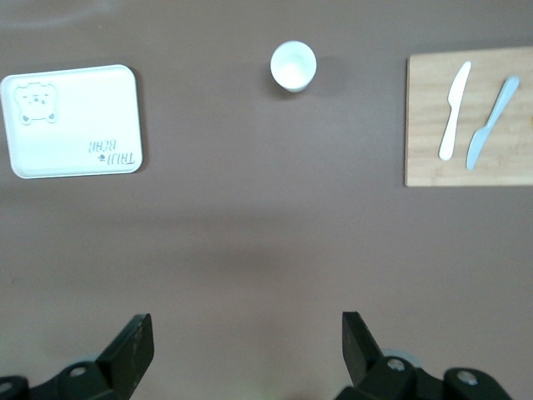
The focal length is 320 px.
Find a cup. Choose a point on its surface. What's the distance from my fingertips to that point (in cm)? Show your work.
Where the fingertips would meet: pixel (247, 318), depth: about 16.4 cm
Cup: pixel (293, 62), depth: about 56.2 cm
Ahead = object depth - fingertip depth = 56.2 - 16.4 = 39.8 cm
Right of the fingertips: about 5.5 cm
Down from the fingertips: about -30.3 cm
Distance = sqrt(ahead^2 + right^2 + down^2) = sqrt(39.8^2 + 5.5^2 + (-30.3)^2) = 50.3 cm
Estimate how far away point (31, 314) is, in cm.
75.9
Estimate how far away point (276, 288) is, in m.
0.677
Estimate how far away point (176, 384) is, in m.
0.733
